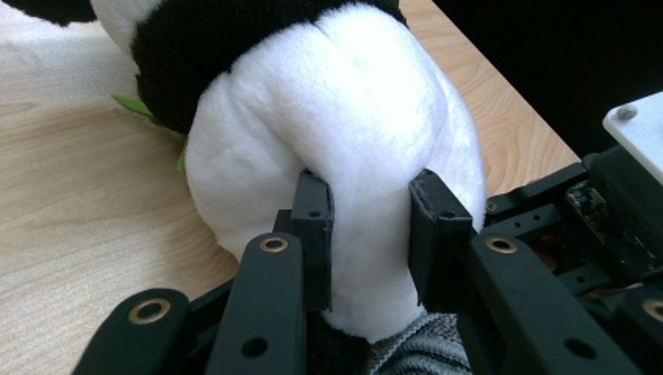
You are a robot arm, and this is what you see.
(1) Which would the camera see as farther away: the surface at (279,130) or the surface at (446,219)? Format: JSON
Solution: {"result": "surface at (279,130)"}
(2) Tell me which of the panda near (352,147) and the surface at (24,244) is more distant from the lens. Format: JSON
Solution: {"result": "surface at (24,244)"}
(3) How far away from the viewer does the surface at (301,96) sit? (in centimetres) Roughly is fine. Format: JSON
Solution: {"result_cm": 10}
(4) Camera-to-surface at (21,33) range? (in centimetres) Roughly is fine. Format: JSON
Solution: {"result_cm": 17}
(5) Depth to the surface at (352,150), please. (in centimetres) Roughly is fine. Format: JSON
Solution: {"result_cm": 9}
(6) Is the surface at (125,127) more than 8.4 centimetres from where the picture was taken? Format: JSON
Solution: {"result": true}
